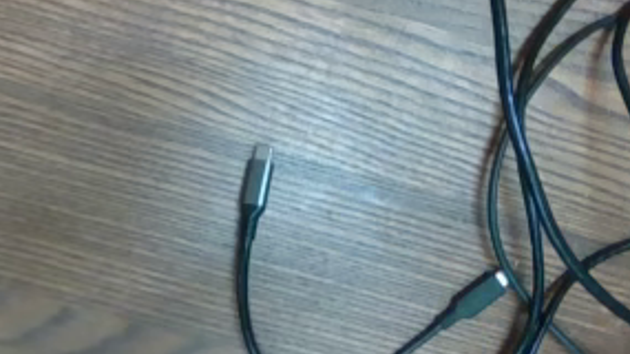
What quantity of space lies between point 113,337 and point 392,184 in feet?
0.474

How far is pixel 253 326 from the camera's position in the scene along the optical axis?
0.324m

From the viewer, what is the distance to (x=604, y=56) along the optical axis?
0.353 metres

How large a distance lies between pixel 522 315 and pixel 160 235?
176 millimetres

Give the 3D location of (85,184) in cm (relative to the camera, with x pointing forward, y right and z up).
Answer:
(31.2, -10.2, -0.4)

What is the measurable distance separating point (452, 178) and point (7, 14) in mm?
211

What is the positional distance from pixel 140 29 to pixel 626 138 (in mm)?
233

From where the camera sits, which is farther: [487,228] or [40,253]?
[487,228]

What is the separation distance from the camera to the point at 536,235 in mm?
344

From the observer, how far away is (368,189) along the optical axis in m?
0.333

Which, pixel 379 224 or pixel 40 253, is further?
pixel 379 224

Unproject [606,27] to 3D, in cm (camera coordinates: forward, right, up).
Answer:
(35.3, 13.7, 7.0)

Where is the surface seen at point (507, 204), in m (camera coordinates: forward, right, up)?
(0.345, 0.090, -0.014)

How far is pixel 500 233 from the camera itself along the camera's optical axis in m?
0.345

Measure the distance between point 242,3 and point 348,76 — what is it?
57 mm

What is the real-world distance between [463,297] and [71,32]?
214 mm

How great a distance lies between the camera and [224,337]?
12.69 inches

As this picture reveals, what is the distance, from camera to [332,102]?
331mm

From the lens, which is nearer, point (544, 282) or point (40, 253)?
point (40, 253)

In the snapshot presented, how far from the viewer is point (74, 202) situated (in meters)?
0.311

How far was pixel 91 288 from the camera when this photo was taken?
1.025 feet
